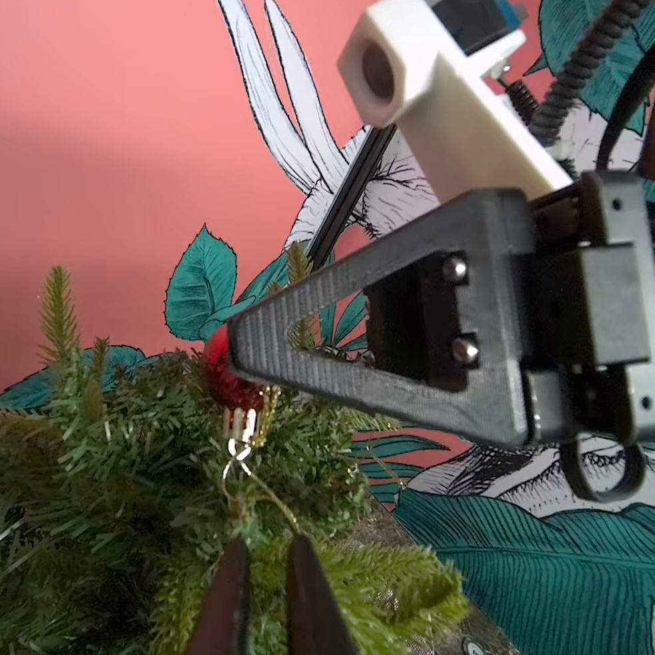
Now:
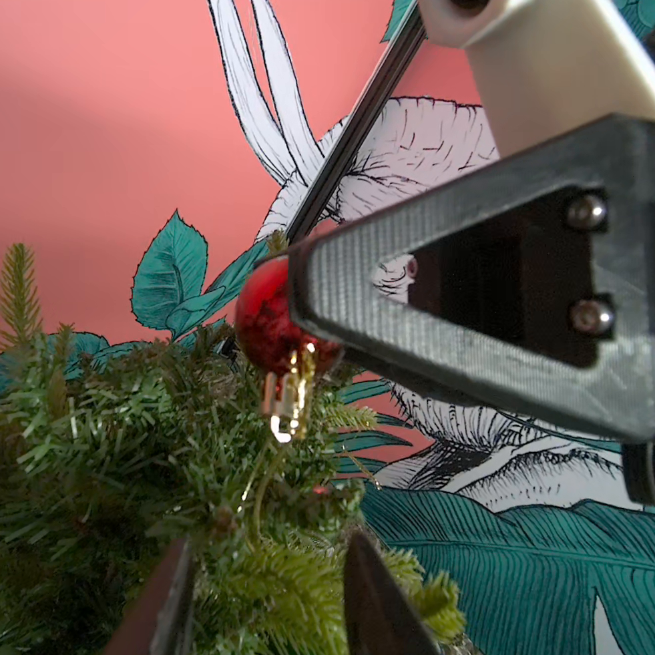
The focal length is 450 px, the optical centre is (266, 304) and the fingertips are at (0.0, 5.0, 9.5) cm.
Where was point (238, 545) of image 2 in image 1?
[251, 532]
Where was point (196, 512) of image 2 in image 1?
[215, 504]
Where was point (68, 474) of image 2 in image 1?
[103, 473]
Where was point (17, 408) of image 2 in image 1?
[57, 415]
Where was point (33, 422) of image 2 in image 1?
[71, 427]
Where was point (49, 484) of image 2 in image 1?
[87, 483]
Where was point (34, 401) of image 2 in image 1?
[72, 408]
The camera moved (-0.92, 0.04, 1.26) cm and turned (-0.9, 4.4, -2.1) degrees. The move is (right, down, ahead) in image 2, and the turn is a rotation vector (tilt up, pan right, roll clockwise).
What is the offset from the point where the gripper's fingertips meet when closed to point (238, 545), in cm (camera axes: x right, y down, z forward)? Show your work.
In image 1: (251, 532)
Lens distortion: small
Corrected for the turn = (251, 532) rotated by (0.9, -4.4, 2.1) degrees = (208, 523)
Shift in x = 208 - 238 = -30 px
Pixels from centre = 208 - 266 = -58 px
Depth = (focal length * move right - pixels from centre * move ahead) / shift = (450 * (-0.92) - (-58) * 1.26) / (-30) = (-414 - (-73.08)) / (-30) = -340.92 / (-30) = 11.4 cm
Right of the camera ≈ -0.7 cm
Down from the camera ≈ 5.7 cm
Offset = (right, down, depth) - fingertips = (-0.7, 5.7, 11.4) - (0.0, 5.0, 9.5) = (-0.7, 0.7, 1.9) cm
Is that point where the fingertips would close? maybe
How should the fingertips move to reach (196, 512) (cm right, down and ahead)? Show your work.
In image 1: (215, 504)
Lens distortion: small
Corrected for the turn = (215, 504) rotated by (0.9, -4.4, 2.1) degrees = (173, 495)
Shift in x = 173 - 196 = -23 px
Pixels from centre = 173 - 266 = -93 px
Depth = (focal length * move right - pixels from centre * move ahead) / shift = (450 * (-0.92) - (-93) * 1.26) / (-23) = (-414 - (-117.18)) / (-23) = -296.82 / (-23) = 12.9 cm
Right of the camera ≈ -2.0 cm
Down from the camera ≈ 5.6 cm
Offset = (right, down, depth) - fingertips = (-2.0, 5.6, 12.9) - (0.0, 5.0, 9.5) = (-2.0, 0.6, 3.4) cm
Is that point where the fingertips would close? no
